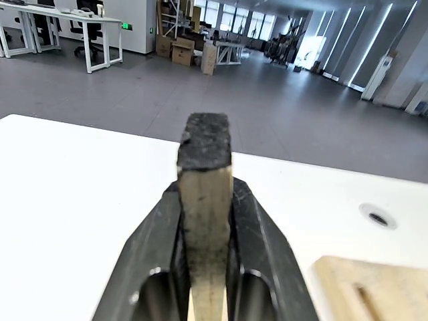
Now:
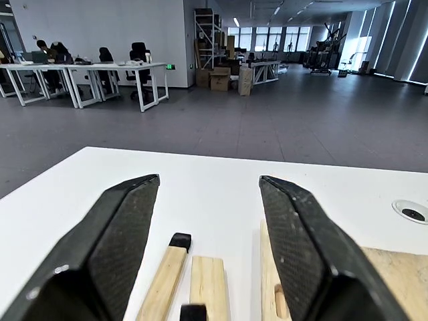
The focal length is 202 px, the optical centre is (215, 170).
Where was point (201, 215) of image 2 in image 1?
hidden
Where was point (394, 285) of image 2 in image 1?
[382, 303]
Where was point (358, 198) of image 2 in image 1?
[331, 201]
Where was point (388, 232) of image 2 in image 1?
[360, 238]
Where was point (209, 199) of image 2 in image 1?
hidden
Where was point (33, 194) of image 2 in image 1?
out of view
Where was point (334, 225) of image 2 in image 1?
on the gripper
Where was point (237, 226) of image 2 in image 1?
hidden
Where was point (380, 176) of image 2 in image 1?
[346, 179]
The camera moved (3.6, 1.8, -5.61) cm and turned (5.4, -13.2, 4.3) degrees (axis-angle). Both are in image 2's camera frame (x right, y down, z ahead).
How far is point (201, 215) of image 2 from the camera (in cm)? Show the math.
Match in image 1: hidden, so can't triangulate
Estimated depth ≈ 31.5 cm
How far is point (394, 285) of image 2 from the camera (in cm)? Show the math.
Match in image 1: (382, 303)
Lens distortion: small
With the camera's turn undone = (382, 303) rotated by (-5.4, 13.2, -4.3) degrees = (518, 358)
Disparity in x = 518 − 394 = 124 px
Pixels from centre = 518 − 215 = 303 px
Depth = (focal length × move right − pixels from centre × move ahead) ÷ disparity = (202 × 3.6 − 303 × (-5.61)) ÷ 124 = (727.2 − (-1699.83)) ÷ 124 = 2427.03 ÷ 124 = 19.6 cm
